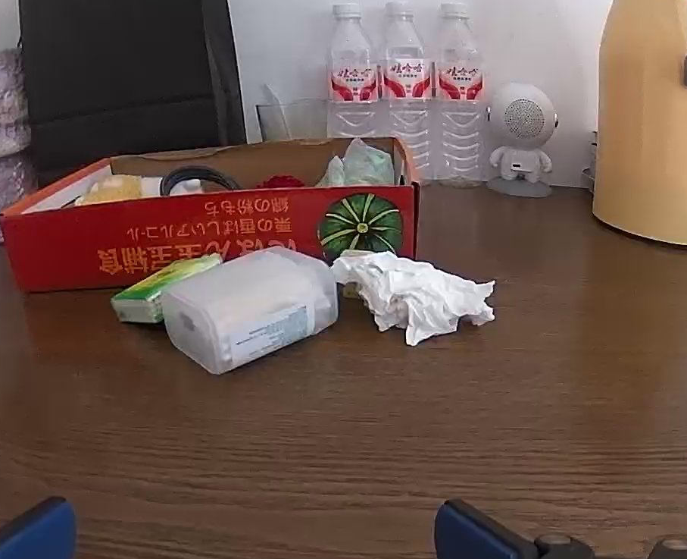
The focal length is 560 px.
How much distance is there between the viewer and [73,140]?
62.5cm

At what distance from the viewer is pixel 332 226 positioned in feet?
1.277

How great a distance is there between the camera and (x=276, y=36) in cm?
67.0

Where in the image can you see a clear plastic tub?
[252,309]

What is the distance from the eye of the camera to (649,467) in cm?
21.8

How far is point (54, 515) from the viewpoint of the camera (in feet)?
0.328

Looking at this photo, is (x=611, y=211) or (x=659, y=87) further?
(x=611, y=211)

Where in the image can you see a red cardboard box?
[210, 243]

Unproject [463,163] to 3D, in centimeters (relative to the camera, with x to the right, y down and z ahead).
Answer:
(14.7, -14.3, 67.1)

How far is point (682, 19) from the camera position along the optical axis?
0.420m

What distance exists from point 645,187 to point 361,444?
41.5 centimetres

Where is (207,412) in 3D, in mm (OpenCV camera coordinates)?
(-66, 64, 264)

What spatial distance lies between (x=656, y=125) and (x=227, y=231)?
40.6cm

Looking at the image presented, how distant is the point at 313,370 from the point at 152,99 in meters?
0.445

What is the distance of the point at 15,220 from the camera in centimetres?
39.1

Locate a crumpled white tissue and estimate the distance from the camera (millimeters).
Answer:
(415, 294), 329 millimeters

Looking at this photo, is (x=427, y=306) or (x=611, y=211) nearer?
(x=427, y=306)

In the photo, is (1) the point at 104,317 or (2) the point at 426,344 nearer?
(2) the point at 426,344

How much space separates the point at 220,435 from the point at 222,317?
6.4 cm

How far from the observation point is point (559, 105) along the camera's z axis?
670 millimetres

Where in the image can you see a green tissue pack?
(161, 287)
